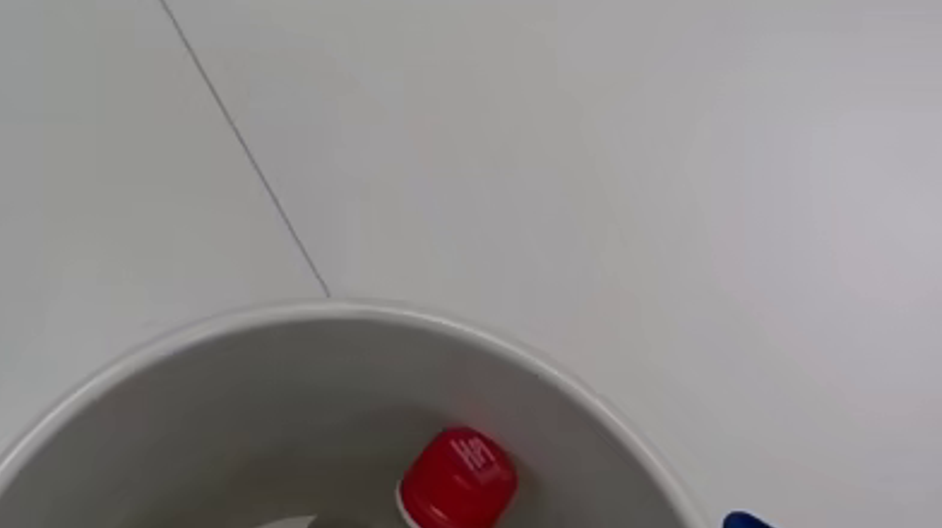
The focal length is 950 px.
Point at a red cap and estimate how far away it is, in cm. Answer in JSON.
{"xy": [455, 488], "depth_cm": 29.1}
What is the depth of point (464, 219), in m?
0.512
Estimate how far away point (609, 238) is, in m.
0.514
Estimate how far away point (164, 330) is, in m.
0.481
